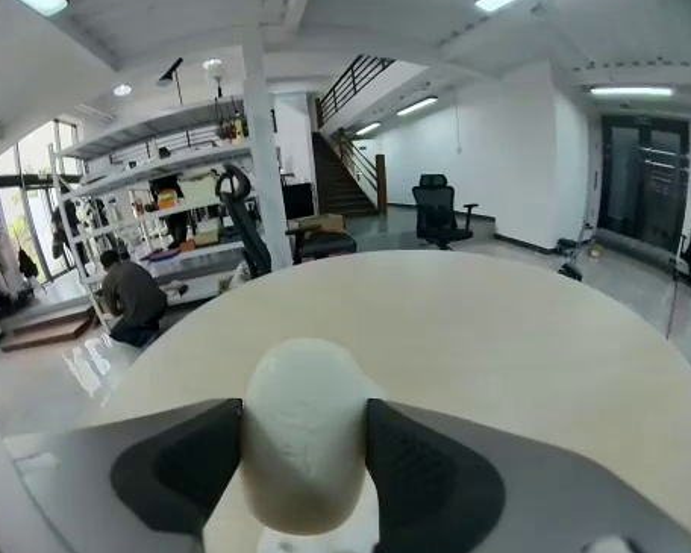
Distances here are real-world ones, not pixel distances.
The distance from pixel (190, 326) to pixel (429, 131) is 5.9 m.
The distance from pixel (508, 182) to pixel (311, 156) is 3.5 m.
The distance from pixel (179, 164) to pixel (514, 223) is 4.8 m.
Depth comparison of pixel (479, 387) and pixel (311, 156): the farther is pixel (311, 156).
